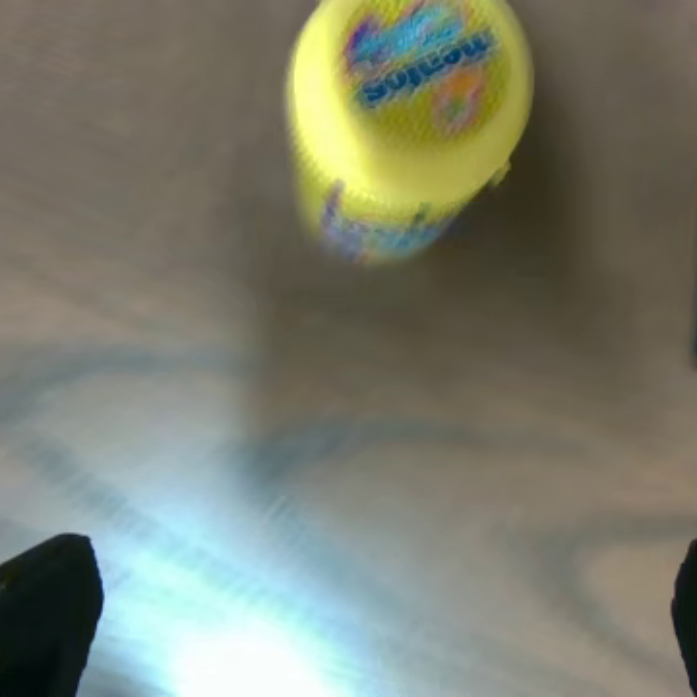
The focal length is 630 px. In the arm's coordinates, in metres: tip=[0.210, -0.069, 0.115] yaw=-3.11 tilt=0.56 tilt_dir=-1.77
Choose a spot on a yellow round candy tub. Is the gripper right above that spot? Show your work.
Yellow round candy tub: at (409, 74)
Going straight down, the gripper lands at: (326, 475)
Gap right in the picture ≈ 0.010 m
Gap up in the picture ≈ 0.097 m
Picture right, in the arm's axes = (cos(yaw), sin(yaw)) = (cos(-3.11), sin(-3.11)) = (-1.000, -0.032)
Picture up, in the arm's axes = (-sin(yaw), cos(yaw)) = (0.032, -1.000)
Move = gap right × picture right + gap up × picture up = 0.010 × (-1.000, -0.032) + 0.097 × (0.032, -1.000) = (-0.007, -0.097) m
New position = tip + move = (0.210, -0.069) + (-0.007, -0.097) = (0.203, -0.166) m
Distance to move = √((-0.007)² + (-0.097)²) = 0.097 m
Lined up (within 0.02 m)? 0.097 ≥ 0.02, so no
